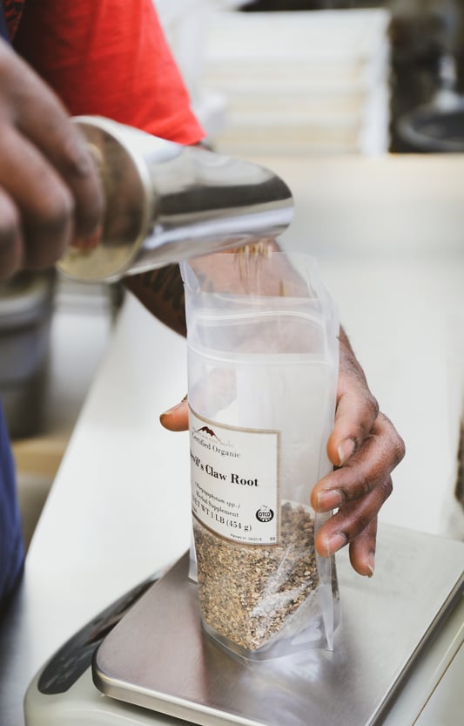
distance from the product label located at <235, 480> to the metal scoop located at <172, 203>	9 in.
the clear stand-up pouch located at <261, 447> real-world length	11 in.
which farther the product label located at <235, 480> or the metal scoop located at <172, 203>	The product label.
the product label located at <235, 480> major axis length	4 in.
